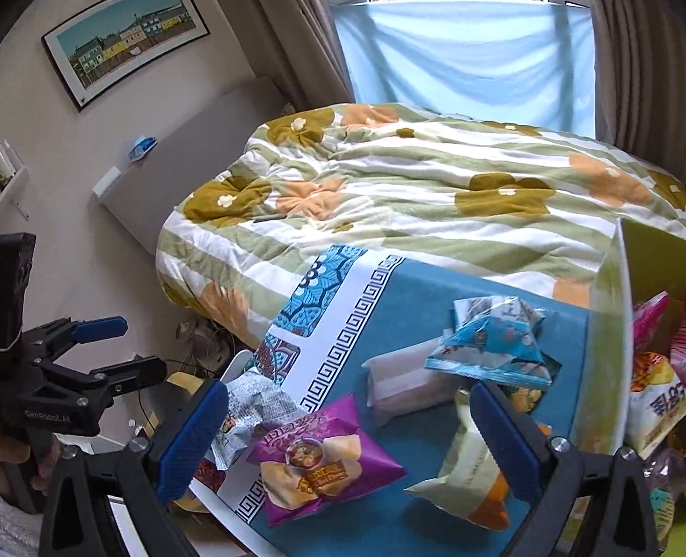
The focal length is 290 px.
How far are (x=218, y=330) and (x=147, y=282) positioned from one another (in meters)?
0.418

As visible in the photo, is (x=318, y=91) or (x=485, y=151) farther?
(x=318, y=91)

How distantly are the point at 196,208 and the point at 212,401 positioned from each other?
3.239 feet

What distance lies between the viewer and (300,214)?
0.902 meters

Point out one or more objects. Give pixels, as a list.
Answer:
- cream pack (468, 478)

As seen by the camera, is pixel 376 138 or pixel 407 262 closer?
pixel 407 262

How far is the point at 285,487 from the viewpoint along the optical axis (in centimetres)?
16.5

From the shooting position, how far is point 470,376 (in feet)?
0.712

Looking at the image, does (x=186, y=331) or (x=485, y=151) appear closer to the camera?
(x=485, y=151)

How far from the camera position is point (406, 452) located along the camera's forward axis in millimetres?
222

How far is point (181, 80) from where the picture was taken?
0.943 m

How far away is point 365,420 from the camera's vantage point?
0.259 m

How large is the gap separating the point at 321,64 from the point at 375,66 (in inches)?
11.38

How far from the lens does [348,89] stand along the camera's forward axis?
4.123 ft

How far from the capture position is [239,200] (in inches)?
36.77

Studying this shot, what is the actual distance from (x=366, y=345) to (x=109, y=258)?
119.7 centimetres

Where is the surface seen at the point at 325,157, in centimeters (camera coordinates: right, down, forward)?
(-7.0, -48.0, 106.3)

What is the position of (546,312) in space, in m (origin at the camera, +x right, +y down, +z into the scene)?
(0.231, 0.034, 0.263)
